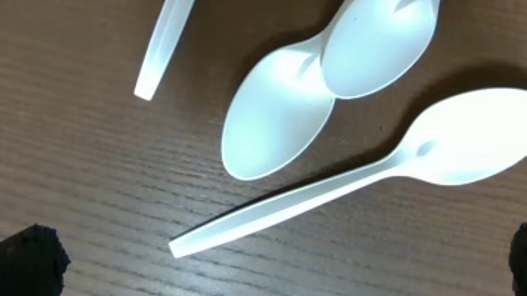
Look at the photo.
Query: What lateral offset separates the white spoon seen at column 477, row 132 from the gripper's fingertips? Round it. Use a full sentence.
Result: Relative to the jaws, the side-to-side position of the white spoon seen at column 477, row 132 is 8 cm right.
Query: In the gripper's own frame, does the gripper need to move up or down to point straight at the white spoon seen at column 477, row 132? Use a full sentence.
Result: In the end effector's frame, the vertical direction toward the white spoon seen at column 477, row 132 is down.
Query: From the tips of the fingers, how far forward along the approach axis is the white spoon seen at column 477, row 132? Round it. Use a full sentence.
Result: The approach depth from the fingertips to the white spoon seen at column 477, row 132 is about 10 cm.
